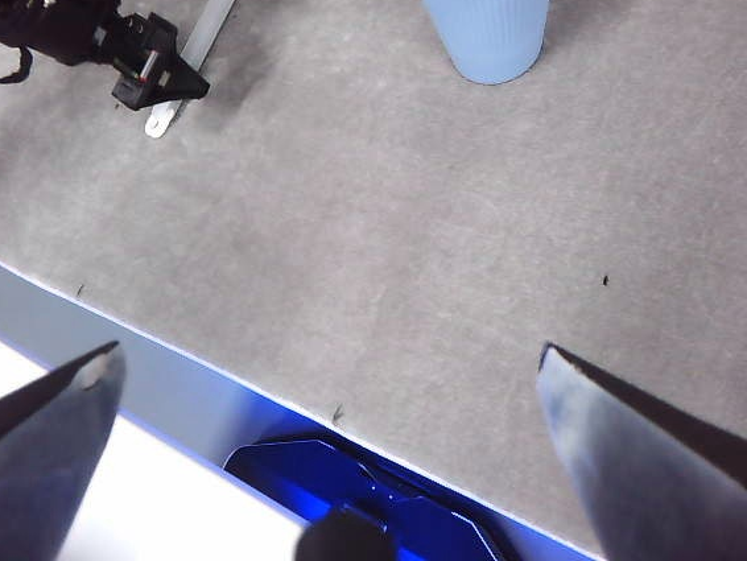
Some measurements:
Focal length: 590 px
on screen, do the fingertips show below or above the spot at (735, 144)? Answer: below
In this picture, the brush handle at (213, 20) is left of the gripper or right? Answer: left
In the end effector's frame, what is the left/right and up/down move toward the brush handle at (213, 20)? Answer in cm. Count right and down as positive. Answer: -9.5, -6.5
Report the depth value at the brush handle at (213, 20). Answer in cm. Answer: 46.8
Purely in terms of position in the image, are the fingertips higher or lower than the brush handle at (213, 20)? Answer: lower
